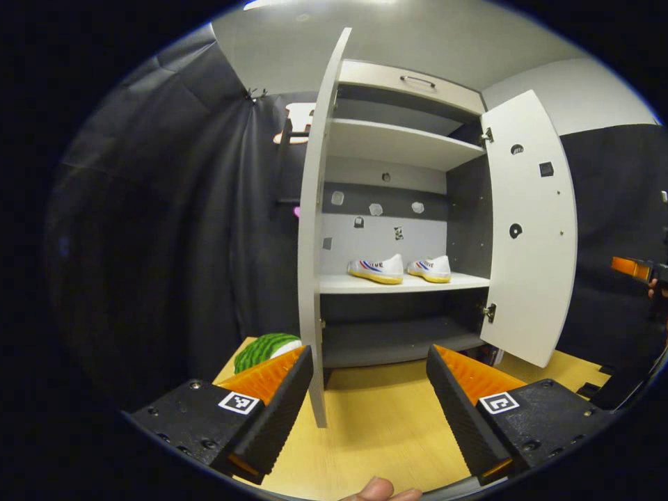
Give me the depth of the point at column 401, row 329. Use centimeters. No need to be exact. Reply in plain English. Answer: The point at column 401, row 329 sits about 65 cm away.
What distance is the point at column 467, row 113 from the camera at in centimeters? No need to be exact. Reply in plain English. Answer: It's roughly 50 cm from the lens.
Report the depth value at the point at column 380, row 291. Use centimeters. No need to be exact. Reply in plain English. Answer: 49 cm from the camera.
